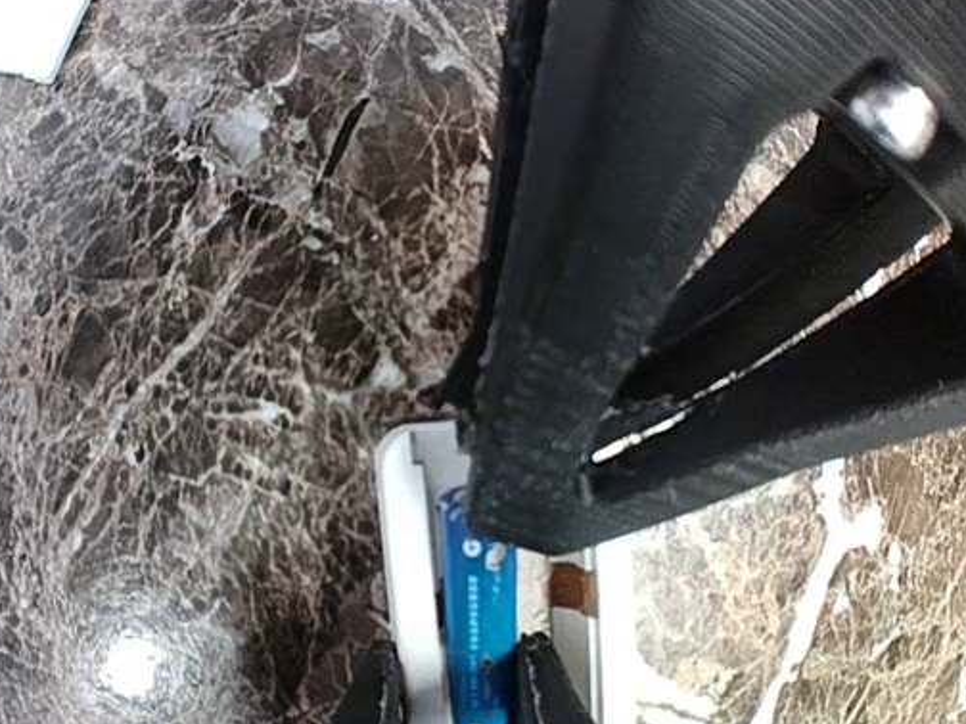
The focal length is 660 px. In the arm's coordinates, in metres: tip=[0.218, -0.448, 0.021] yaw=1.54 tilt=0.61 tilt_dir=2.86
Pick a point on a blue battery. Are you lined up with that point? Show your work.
Blue battery: pixel (482, 567)
Where the gripper would land if lowered straight down: (449, 643)
Gap right in the picture ≈ 0.000 m
Gap up in the picture ≈ 0.019 m
Picture right, in the arm's axes = (cos(yaw), sin(yaw)) = (cos(1.54), sin(1.54)) = (0.031, 1.000)
Picture up, in the arm's axes = (-sin(yaw), cos(yaw)) = (-1.000, 0.031)
Move = gap right × picture right + gap up × picture up = 0.000 × (0.031, 1.000) + 0.019 × (-1.000, 0.031) = (-0.019, 0.001) m
Target = tip + move = (0.218, -0.448) + (-0.019, 0.001) = (0.199, -0.447) m
Distance to move = √((-0.019)² + 0.001²) = 0.019 m
Lined up (within 0.02 m)? 0.019 < 0.02, so yes
